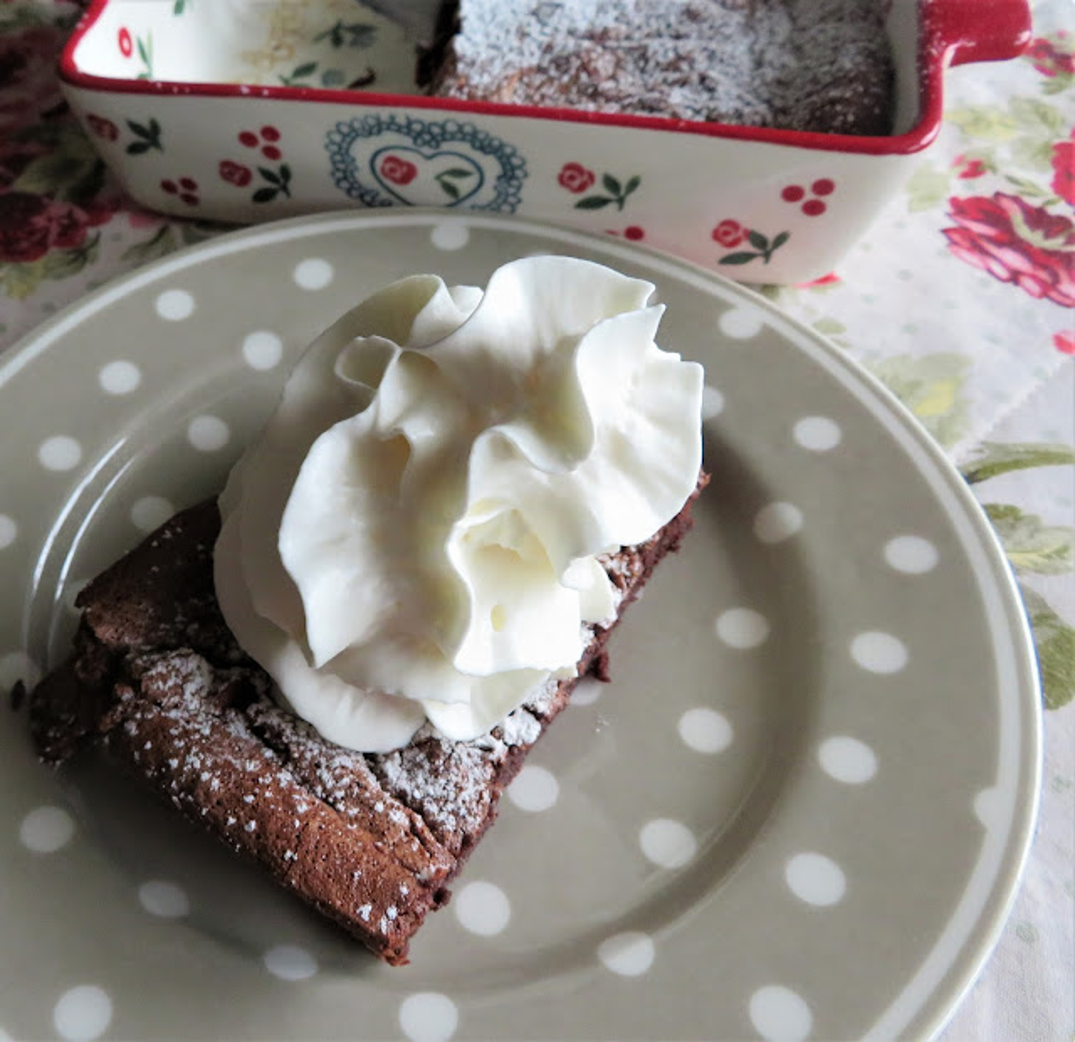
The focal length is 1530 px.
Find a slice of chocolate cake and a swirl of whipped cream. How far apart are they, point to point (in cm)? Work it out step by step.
Slice of chocolate cake: at (271, 755), depth ≈ 26.0 cm
Swirl of whipped cream: at (454, 496), depth ≈ 24.9 cm
Gap in the image plane ≈ 5.4 cm
Depth gap = 26.0 - 24.9 = 1.1 cm
Distance = √(gap in the image plane² + depth gap²) = √(5.4² + 1.1²) = 5.5 cm
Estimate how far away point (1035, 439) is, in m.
0.323
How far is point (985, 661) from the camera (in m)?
0.280
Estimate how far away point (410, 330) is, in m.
0.263
